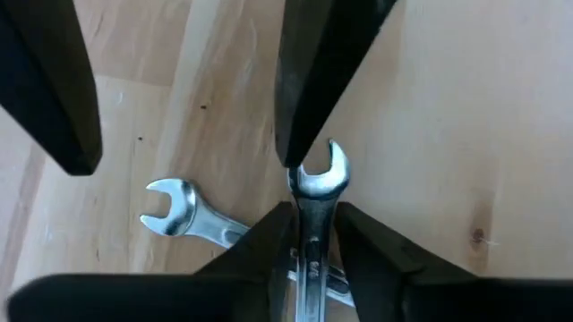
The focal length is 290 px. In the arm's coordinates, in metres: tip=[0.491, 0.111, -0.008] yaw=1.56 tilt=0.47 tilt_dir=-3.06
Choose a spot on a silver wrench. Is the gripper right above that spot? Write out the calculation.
Silver wrench: pixel (193, 219)
Spot straight below the gripper: (315, 211)
Error right in the picture ~ -0.041 m
Error up in the picture ~ -0.002 m
Picture right, in the arm's axes = (cos(yaw), sin(yaw)) = (cos(1.56), sin(1.56)) = (0.011, 1.000)
Picture up, in the arm's axes = (-sin(yaw), cos(yaw)) = (-1.000, 0.011)
Move = error right * picture right + error up * picture up = -0.041 * (0.011, 1.000) + (-0.002) * (-1.000, 0.011) = (0.002, -0.041) m
Target = tip + move = (0.491, 0.111) + (0.002, -0.041) = (0.493, 0.070) m
Length of the move = sqrt(0.002**2 + (-0.041)**2) = 0.041 m
Lined up (within 0.02 m)? 0.041 >= 0.02, so no
